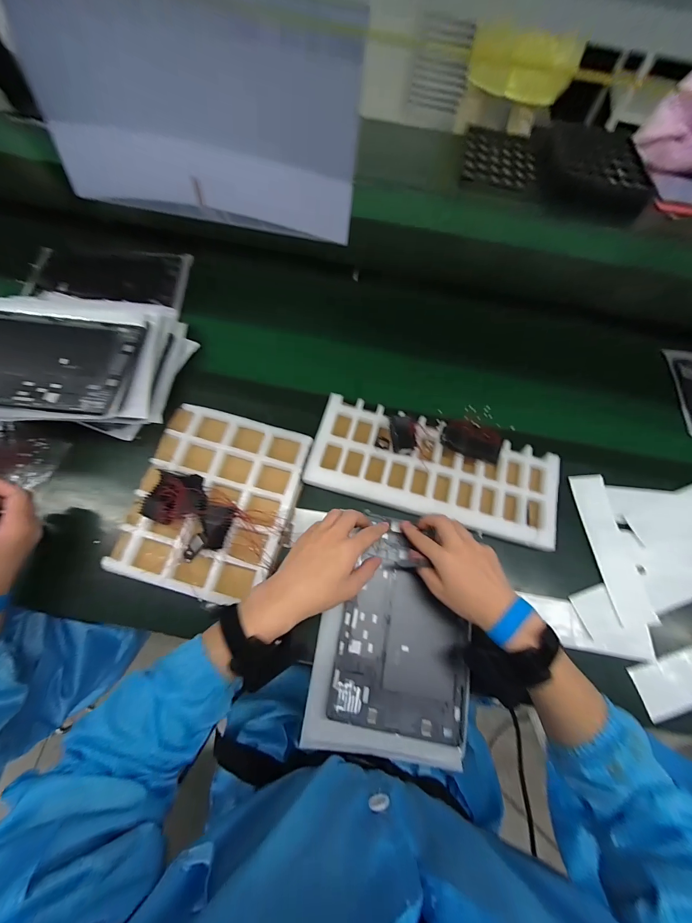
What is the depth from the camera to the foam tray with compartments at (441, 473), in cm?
50.9
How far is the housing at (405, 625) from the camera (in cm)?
43.3
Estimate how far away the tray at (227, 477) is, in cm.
46.8
